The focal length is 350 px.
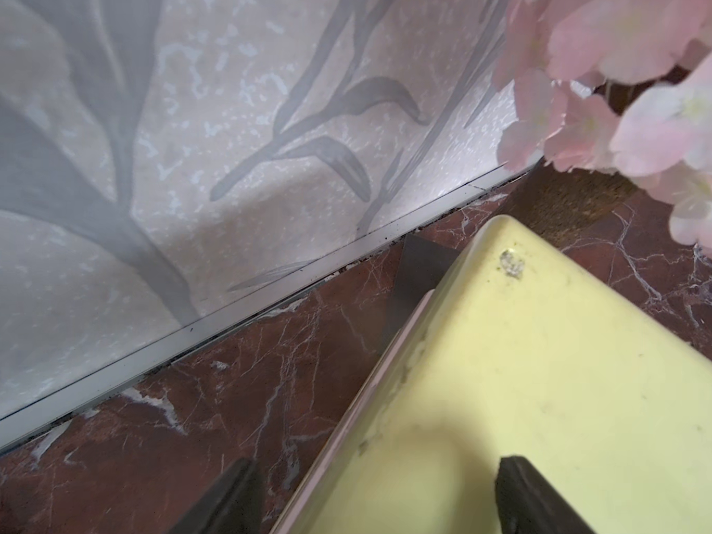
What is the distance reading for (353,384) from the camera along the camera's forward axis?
0.333 m

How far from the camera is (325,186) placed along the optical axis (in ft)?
1.080

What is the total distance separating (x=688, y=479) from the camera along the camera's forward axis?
0.107 meters

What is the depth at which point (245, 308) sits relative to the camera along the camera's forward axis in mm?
374

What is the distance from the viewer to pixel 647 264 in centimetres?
44.5

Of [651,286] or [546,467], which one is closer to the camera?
[546,467]

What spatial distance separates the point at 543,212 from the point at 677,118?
0.120 meters

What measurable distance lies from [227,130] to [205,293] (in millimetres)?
167

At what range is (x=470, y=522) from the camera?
9.1cm

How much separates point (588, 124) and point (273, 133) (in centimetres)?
19.7

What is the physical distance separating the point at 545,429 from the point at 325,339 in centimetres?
26.2

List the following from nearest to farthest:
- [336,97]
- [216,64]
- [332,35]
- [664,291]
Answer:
[216,64]
[332,35]
[336,97]
[664,291]

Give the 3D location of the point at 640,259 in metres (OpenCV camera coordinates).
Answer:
(0.386, -0.010, 0.447)

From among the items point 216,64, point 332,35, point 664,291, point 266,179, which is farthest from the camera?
point 664,291

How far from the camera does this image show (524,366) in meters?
0.115

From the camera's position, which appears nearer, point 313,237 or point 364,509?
point 364,509

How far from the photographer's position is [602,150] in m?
0.123

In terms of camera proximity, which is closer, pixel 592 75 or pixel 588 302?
pixel 592 75

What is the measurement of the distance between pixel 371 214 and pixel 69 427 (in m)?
0.330

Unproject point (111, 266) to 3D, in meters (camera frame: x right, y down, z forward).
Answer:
(-0.172, 0.000, 0.260)

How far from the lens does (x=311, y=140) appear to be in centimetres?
28.0

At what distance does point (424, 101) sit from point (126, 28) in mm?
231

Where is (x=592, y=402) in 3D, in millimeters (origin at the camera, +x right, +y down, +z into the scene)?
(81, 43, 113)
